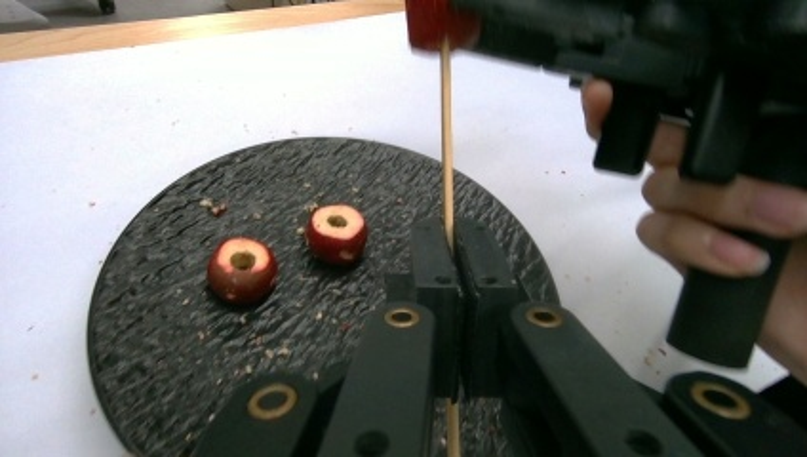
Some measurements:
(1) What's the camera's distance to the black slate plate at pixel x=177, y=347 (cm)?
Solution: 16.3 centimeters
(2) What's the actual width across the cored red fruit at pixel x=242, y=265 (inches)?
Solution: 1.1 inches
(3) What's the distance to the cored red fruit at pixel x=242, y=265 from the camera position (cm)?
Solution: 18.7 centimeters
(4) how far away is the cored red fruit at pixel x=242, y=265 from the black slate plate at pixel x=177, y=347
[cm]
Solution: 4.2 centimeters
